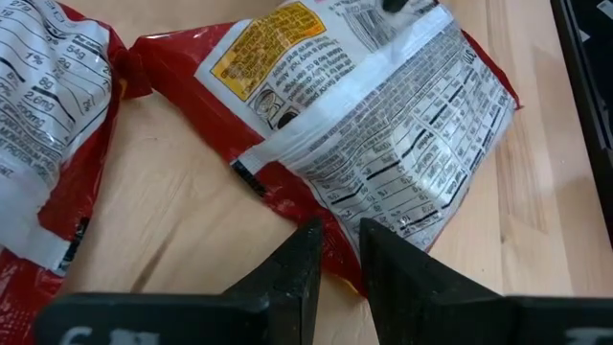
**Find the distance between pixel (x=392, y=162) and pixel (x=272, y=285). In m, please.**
0.054 m

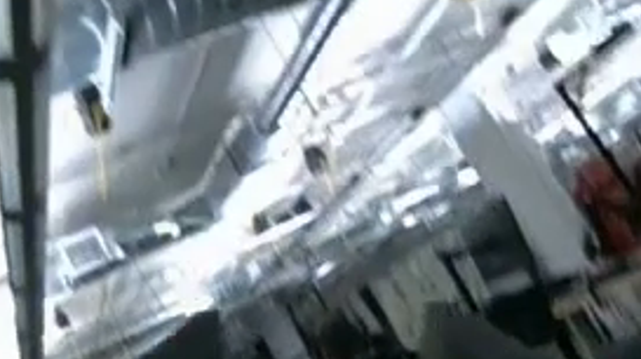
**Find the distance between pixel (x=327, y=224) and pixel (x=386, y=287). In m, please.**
0.577 m

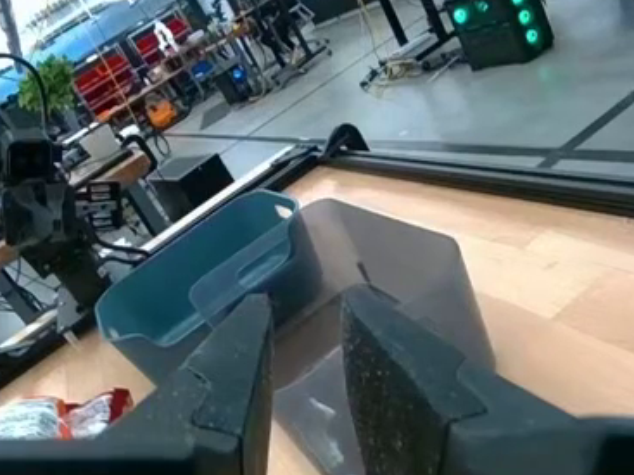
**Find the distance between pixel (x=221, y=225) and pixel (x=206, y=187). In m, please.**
2.211 m

